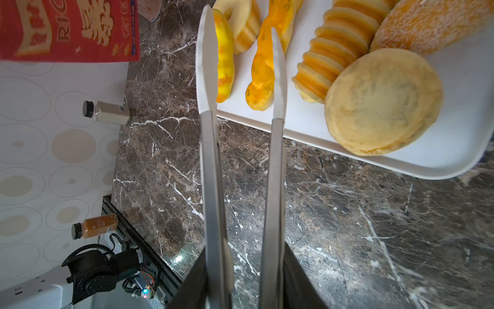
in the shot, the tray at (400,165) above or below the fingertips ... Above.
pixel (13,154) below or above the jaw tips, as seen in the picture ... Above.
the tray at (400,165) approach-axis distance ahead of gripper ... 4 inches.
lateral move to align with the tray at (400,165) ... 7 inches right.
